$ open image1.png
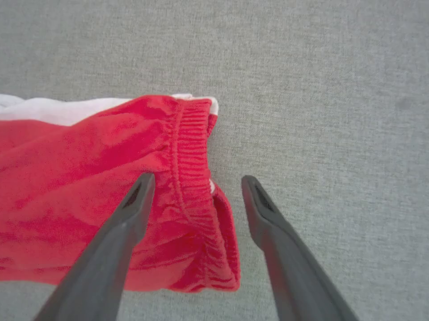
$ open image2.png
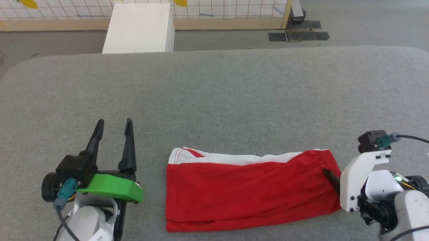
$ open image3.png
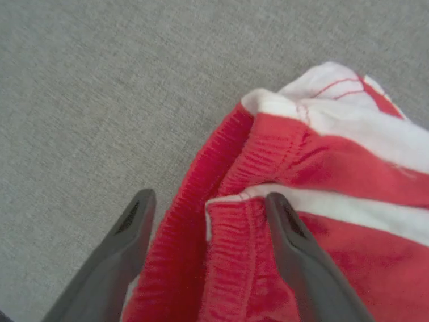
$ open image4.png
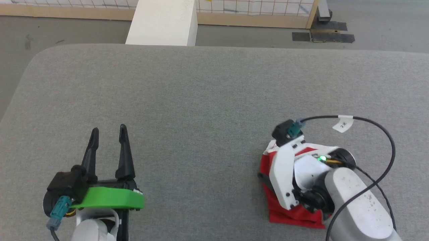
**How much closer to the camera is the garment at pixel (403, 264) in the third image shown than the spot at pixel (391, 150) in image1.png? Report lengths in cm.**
2.7

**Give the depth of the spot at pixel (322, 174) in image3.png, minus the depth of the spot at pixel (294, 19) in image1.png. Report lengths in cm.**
-3.7

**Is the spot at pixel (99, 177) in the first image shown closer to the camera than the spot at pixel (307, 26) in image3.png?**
Yes

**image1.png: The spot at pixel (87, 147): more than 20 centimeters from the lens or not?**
No

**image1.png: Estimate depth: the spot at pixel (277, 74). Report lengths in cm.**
14.7

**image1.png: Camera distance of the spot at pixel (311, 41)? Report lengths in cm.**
15.0

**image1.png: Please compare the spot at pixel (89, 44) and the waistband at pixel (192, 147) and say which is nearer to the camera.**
waistband at pixel (192, 147)

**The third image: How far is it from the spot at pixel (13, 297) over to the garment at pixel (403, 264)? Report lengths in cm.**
20.8

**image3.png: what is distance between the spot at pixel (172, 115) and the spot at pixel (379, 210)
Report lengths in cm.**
10.0

